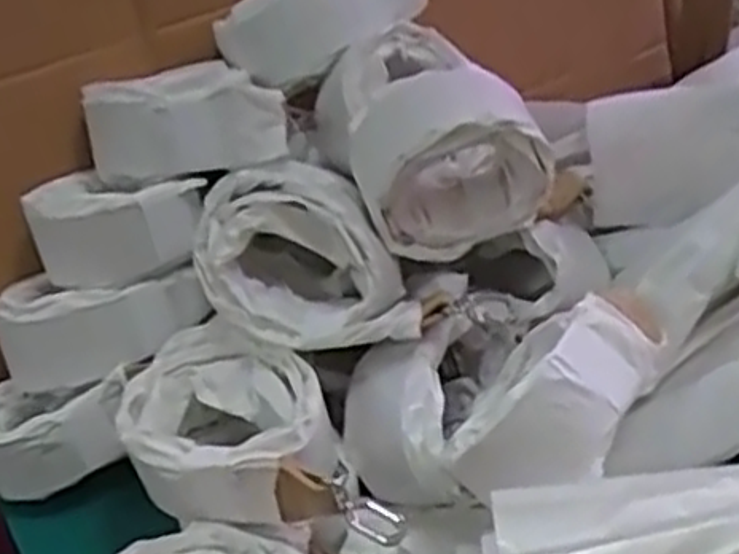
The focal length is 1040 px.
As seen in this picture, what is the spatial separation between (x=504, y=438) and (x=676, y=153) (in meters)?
0.216

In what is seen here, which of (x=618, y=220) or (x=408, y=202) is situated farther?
(x=618, y=220)

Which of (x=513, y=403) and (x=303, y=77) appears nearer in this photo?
(x=513, y=403)

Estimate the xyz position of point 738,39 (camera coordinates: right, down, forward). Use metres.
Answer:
(0.284, -0.183, 0.805)

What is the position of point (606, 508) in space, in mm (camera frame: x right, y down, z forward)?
(100, 98, 433)

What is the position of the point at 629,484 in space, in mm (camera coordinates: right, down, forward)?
(111, 89, 438)

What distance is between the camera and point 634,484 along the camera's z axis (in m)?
0.438

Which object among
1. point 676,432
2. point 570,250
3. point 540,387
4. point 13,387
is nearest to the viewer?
point 540,387

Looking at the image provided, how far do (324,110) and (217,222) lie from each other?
0.118m

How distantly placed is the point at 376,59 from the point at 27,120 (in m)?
0.248

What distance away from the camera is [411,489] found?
0.534 metres

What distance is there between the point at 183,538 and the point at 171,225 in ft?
0.596

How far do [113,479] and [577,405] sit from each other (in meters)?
0.276

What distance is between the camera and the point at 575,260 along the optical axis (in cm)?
55.3

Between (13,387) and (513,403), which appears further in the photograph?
(13,387)

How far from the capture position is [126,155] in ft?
1.926

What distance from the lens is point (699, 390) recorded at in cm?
50.5

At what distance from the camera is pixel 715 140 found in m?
0.573

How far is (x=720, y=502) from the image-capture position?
0.430 metres

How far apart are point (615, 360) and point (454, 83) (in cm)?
17.4

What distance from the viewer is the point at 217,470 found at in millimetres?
477

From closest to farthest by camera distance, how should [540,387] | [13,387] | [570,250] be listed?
1. [540,387]
2. [570,250]
3. [13,387]

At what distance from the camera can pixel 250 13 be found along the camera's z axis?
586 mm
